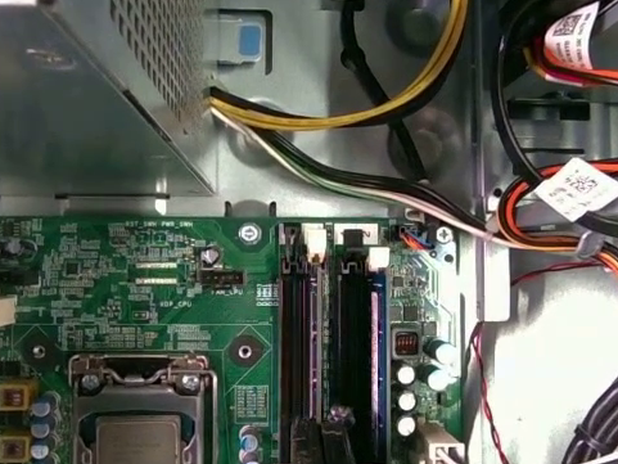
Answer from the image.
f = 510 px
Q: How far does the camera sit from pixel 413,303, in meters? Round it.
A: 0.19 meters from the camera.
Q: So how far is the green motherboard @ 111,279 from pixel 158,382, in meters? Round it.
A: That's roughly 0.04 meters.
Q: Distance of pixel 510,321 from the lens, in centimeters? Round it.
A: 21 centimeters.
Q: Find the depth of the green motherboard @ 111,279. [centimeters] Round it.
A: The depth is 18 centimeters.
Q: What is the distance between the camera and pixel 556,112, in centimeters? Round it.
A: Maybe 20 centimeters.
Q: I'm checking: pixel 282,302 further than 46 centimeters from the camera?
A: no
